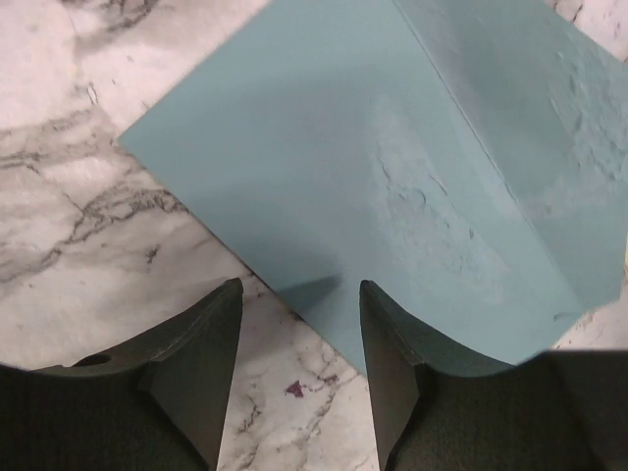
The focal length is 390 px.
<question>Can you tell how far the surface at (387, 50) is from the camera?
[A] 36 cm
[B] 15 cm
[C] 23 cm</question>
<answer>B</answer>
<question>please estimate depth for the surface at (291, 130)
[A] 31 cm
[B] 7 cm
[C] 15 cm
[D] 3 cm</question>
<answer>C</answer>
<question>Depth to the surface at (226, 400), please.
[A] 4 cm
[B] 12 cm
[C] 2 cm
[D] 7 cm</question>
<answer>B</answer>
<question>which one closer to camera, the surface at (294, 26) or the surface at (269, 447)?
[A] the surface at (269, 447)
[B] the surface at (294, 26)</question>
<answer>B</answer>
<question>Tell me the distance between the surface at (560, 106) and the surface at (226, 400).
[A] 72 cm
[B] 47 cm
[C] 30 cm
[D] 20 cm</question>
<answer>D</answer>
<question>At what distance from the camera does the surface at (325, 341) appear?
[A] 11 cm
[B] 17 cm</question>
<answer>B</answer>
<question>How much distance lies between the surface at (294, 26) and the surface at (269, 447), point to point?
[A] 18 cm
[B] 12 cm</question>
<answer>A</answer>
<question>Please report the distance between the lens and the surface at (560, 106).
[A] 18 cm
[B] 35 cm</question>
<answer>A</answer>
